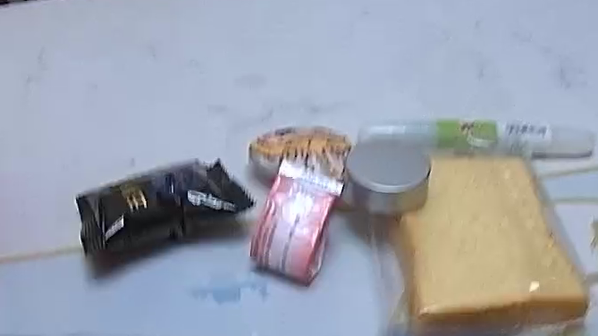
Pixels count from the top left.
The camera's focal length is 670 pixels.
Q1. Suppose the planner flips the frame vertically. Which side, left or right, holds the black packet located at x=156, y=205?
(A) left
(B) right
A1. A

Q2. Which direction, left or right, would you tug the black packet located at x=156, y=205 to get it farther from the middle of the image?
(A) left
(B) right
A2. A

